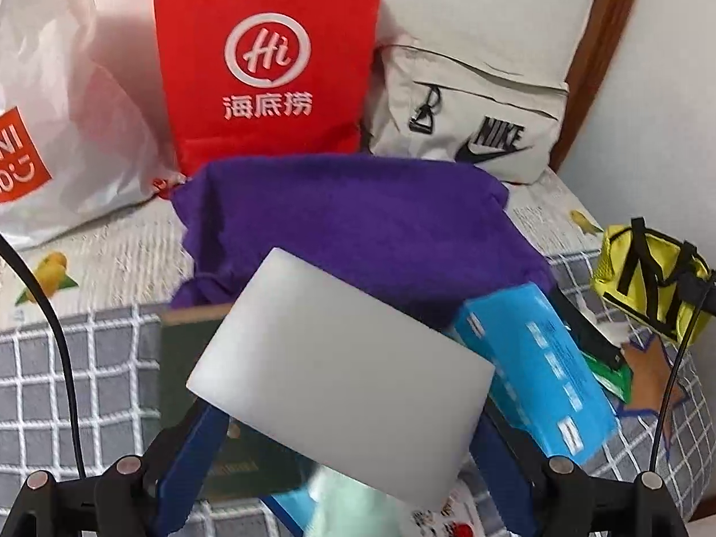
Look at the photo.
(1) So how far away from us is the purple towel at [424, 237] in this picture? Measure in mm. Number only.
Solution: 365
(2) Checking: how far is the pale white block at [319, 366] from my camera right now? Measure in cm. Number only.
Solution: 9.3
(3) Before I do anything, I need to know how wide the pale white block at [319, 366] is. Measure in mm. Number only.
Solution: 47
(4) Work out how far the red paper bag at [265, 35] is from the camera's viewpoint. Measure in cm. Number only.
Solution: 26.6
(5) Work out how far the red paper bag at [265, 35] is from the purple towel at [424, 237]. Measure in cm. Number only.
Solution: 27.0
